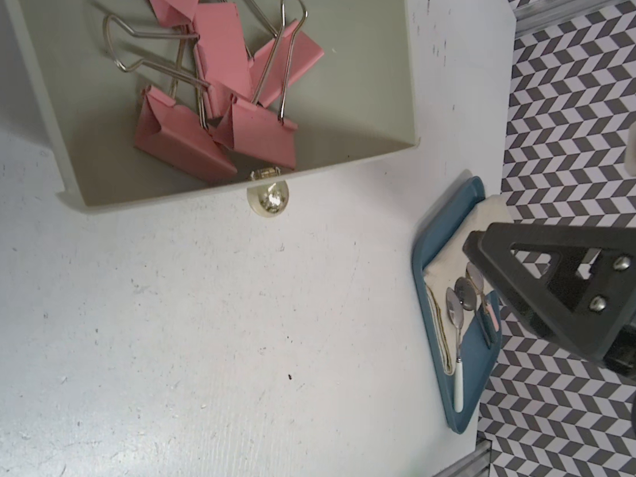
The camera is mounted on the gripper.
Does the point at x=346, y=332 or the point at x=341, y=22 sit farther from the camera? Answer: Between the point at x=346, y=332 and the point at x=341, y=22, the one lying at greater depth is the point at x=346, y=332.
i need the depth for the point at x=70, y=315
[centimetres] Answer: In this image, the depth of the point at x=70, y=315 is roughly 18.7 cm.
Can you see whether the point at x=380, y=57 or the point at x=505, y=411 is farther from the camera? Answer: Out of the point at x=380, y=57 and the point at x=505, y=411, the one further from the camera is the point at x=505, y=411.
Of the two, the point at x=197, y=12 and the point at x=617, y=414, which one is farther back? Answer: For the point at x=197, y=12 versus the point at x=617, y=414, the deeper object is the point at x=617, y=414.
